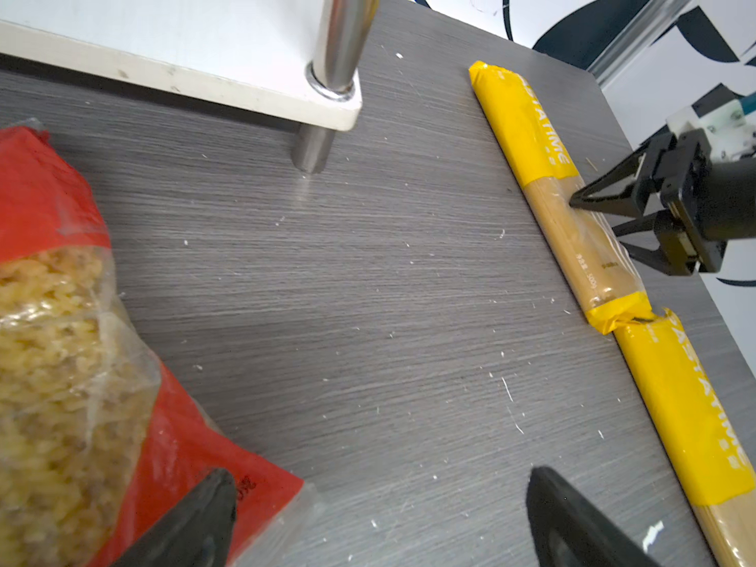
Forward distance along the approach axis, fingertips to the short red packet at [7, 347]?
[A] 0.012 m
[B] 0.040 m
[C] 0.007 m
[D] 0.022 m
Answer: B
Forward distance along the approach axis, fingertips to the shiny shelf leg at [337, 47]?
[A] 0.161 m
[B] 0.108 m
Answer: A
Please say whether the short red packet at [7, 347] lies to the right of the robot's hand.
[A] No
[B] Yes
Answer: A
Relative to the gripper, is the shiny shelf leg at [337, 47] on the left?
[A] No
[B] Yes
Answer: B
